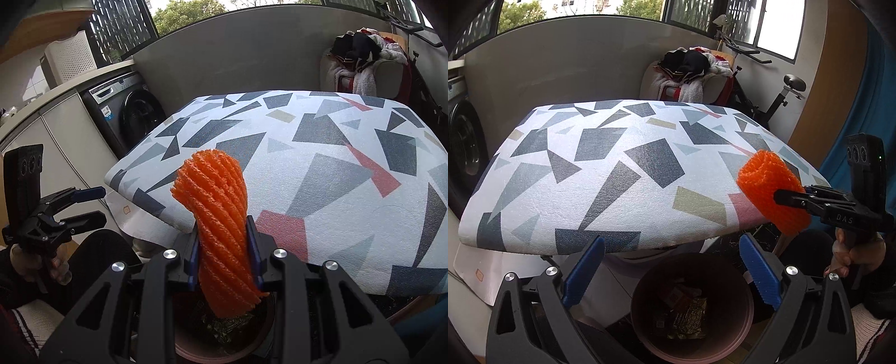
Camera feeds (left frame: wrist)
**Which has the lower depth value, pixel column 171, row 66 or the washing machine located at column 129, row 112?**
washing machine located at column 129, row 112

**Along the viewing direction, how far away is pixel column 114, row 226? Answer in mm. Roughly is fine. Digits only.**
749

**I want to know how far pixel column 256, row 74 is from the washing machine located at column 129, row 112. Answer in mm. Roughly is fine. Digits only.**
921

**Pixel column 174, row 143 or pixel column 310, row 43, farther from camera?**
pixel column 310, row 43

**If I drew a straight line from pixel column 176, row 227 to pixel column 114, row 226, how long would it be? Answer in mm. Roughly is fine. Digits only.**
720

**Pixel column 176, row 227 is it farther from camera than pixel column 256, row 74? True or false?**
False.

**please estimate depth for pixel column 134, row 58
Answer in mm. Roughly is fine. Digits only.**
959

